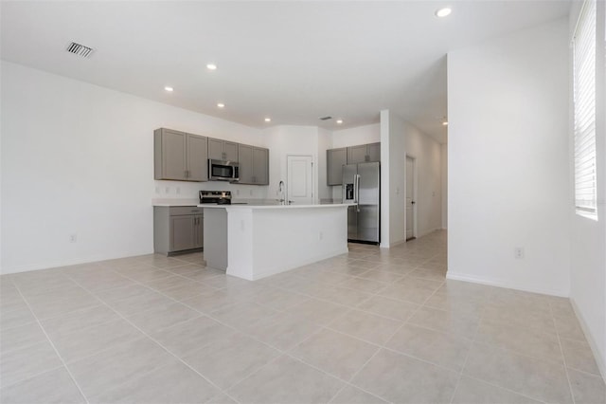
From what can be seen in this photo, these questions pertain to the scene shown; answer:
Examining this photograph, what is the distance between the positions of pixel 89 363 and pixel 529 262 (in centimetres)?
401

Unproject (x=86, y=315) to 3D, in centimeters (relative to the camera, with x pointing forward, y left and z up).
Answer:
(244, 190, -99)

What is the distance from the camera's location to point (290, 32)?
3.07 metres

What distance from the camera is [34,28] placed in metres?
3.01

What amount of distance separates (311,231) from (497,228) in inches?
96.0

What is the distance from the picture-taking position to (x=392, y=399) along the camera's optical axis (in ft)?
4.59

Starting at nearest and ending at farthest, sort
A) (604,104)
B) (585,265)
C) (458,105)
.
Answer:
1. (604,104)
2. (585,265)
3. (458,105)

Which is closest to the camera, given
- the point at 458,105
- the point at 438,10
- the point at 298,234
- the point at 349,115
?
the point at 438,10

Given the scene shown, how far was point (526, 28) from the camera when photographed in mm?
3018

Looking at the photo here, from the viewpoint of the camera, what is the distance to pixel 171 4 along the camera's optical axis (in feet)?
8.58

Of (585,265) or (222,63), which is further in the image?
(222,63)

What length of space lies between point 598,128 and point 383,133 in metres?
4.22

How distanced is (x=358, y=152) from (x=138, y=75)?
15.6 feet

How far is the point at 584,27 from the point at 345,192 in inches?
191

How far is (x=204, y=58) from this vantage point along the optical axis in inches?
143

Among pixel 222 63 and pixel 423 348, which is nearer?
pixel 423 348

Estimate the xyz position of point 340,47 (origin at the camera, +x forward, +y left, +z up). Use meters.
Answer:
(3.39, -0.46, 1.88)

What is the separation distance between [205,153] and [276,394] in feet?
16.8

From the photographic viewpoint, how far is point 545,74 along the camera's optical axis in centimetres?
294

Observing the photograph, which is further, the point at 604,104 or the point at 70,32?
the point at 70,32

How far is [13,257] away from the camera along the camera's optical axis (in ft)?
12.5

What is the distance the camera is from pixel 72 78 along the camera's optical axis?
4.27m

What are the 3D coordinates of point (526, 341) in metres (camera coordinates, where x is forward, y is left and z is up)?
(1.96, -1.58, -0.98)
